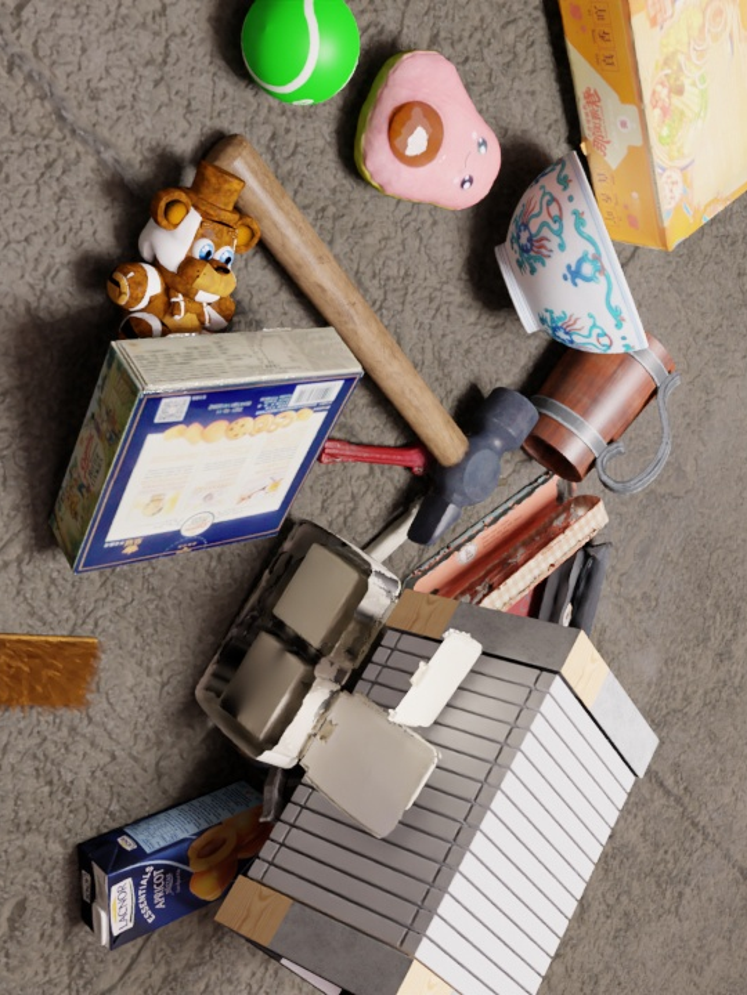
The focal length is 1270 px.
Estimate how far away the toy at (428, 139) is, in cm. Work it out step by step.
Edges: (428, 51), (428, 204)
True size ≈ 9.7 cm
Size in pixels = 204 − 51 = 153 px
Depth = focal length × true size / size in pixels = 1270 × 9.7 / 153 = 80.5 cm
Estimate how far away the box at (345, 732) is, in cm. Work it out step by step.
Edges: (401, 525), (263, 765)
True size ≈ 17.3 cm
Size in pixels = √((401 − 263)² + (765 − 525)²) = 277 px
Depth = focal length × true size / size in pixels = 1270 × 17.3 / 277 = 79.3 cm
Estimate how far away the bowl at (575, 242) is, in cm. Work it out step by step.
Edges: (561, 156), (634, 352)
True size ≈ 14.5 cm
Size in pixels = √((634 − 561)² + (352 − 156)²) = 209 px
Depth = focal length × true size / size in pixels = 1270 × 14.5 / 209 = 88.1 cm
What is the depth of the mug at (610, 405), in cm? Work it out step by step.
Edges: (648, 335), (648, 485)
True size ≈ 11.3 cm
Size in pixels = 485 − 335 = 150 px
Depth = focal length × true size / size in pixels = 1270 × 11.3 / 150 = 95.7 cm
